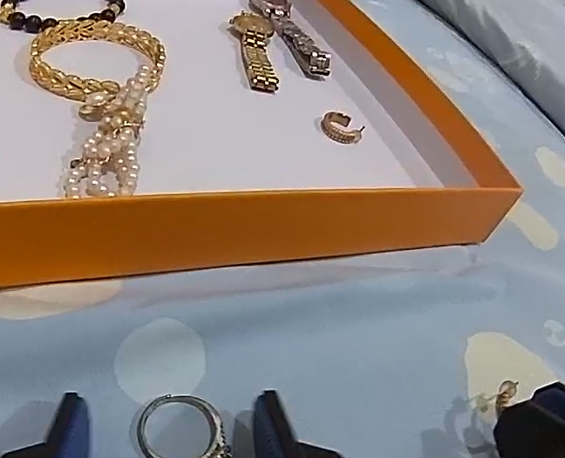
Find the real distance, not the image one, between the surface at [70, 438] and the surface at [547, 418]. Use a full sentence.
A string stretched from the surface at [70, 438] to the surface at [547, 418] would measure 11.9 cm.
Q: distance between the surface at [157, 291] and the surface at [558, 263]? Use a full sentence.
A straight line from the surface at [157, 291] to the surface at [558, 263] would be 19.3 cm long.
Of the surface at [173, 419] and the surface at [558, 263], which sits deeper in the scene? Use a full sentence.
Between the surface at [173, 419] and the surface at [558, 263], the object deeper in the scene is the surface at [558, 263].
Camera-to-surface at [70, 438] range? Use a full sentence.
Seen from the camera, the surface at [70, 438] lies at a depth of 9.1 cm.
